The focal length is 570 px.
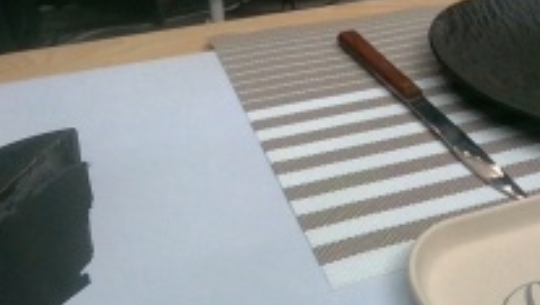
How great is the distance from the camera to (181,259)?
264 millimetres

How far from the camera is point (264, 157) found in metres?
0.322

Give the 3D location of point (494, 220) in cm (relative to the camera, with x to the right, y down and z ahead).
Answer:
(10.4, 3.1, 25.6)

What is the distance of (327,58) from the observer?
1.356 ft

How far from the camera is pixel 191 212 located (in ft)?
0.949

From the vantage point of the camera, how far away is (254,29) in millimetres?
504

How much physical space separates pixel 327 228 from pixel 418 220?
0.147 ft

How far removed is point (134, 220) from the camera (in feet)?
0.943

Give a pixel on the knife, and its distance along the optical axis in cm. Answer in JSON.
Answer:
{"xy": [426, 108], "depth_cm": 34.6}

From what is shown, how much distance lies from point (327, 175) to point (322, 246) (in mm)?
51

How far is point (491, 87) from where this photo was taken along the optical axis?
0.337 m

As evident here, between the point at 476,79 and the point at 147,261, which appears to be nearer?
the point at 147,261

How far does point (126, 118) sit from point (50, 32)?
180.4cm

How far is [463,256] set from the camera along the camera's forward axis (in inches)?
9.81

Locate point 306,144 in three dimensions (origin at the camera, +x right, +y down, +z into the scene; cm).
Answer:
(2.2, -0.5, 32.9)

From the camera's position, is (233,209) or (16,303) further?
(233,209)

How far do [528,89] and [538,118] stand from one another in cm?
5.0

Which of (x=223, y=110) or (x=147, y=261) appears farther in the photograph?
(x=223, y=110)
